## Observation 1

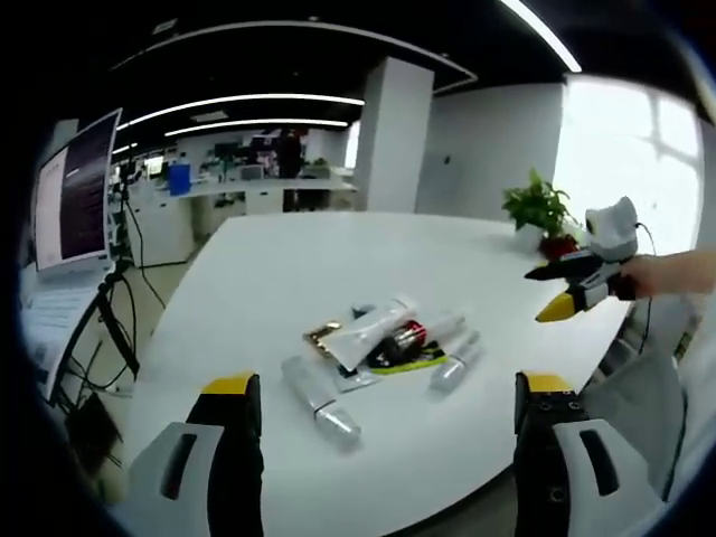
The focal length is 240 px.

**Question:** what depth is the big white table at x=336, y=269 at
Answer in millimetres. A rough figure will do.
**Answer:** About 558 mm from the camera.

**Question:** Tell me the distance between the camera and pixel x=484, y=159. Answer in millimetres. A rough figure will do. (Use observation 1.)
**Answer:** 2556 mm.

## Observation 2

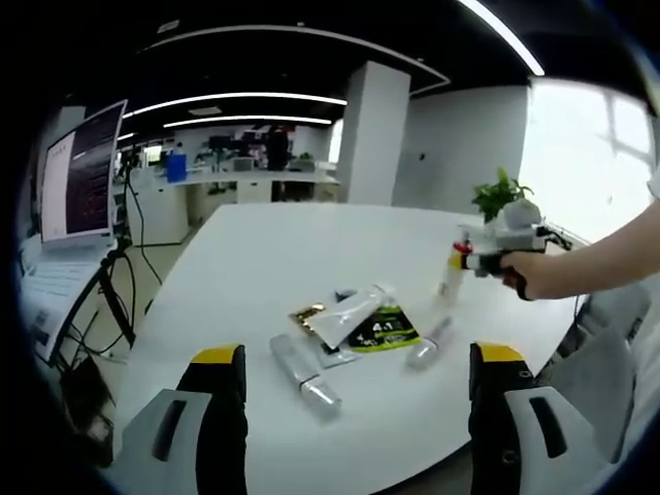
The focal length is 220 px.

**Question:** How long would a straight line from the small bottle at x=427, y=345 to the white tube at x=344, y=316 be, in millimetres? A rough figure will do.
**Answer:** ~131 mm

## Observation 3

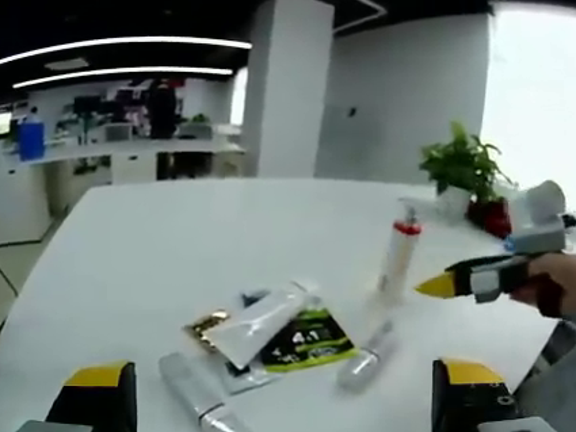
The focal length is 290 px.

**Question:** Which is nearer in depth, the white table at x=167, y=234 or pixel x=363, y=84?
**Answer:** Should be the white table at x=167, y=234.

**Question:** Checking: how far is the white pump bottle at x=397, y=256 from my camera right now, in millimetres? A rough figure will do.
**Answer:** Looks like 409 mm.

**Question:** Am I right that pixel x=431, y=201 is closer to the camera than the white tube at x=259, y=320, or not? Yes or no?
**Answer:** No

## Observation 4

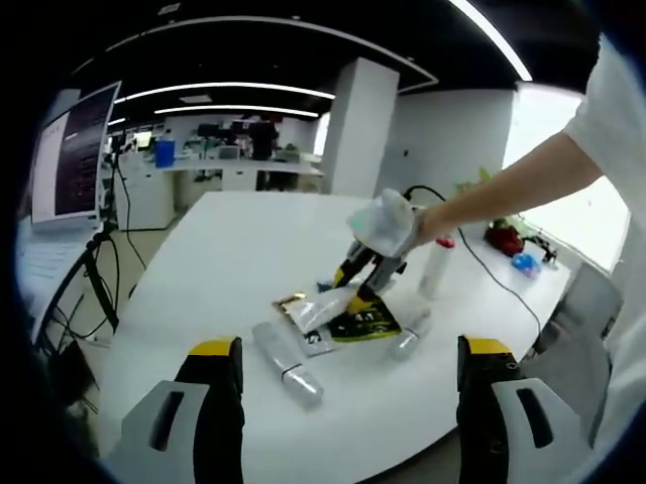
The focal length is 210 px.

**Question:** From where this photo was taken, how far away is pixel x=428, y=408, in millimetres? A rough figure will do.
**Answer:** Roughly 197 mm.

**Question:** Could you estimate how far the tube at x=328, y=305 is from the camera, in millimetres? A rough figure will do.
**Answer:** That's 317 mm.

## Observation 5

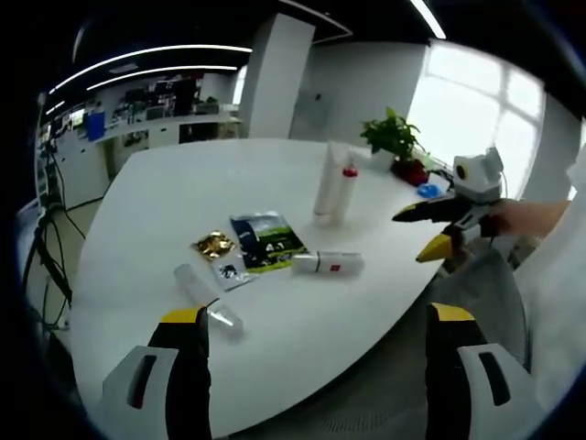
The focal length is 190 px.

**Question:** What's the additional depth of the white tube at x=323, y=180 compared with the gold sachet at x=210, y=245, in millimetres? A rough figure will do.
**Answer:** The white tube at x=323, y=180 sits 64 mm further back.

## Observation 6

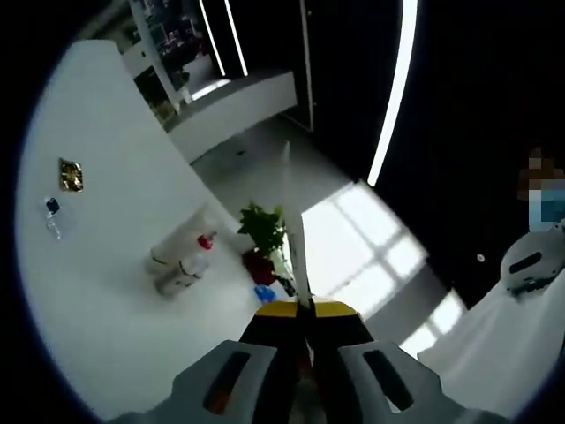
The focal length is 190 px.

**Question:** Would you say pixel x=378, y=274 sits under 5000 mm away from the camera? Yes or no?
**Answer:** Yes

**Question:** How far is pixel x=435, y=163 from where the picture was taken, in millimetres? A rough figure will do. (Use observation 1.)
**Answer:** Around 3355 mm.

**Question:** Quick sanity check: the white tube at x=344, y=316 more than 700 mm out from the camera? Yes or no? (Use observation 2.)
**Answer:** No

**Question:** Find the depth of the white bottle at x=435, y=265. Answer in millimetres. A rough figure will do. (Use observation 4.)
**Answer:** Somewhere near 407 mm.

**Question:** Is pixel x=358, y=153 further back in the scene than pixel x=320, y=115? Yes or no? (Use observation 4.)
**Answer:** No

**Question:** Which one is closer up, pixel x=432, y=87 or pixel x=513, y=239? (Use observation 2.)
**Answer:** pixel x=513, y=239

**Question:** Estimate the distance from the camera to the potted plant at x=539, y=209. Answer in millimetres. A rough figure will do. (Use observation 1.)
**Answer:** Roughly 843 mm from the viewpoint.

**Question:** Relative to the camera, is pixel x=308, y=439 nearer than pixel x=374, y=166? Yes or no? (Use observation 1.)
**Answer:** Yes

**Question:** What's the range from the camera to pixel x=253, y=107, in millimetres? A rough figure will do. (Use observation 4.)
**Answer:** It's roughly 4474 mm from the lens.

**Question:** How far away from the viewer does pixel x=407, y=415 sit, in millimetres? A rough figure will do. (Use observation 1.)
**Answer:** That's 238 mm.

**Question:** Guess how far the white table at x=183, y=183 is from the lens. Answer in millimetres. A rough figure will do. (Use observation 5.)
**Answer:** Maybe 465 mm.

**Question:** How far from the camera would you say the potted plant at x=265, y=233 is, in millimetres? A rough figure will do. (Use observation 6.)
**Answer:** 1087 mm, roughly.

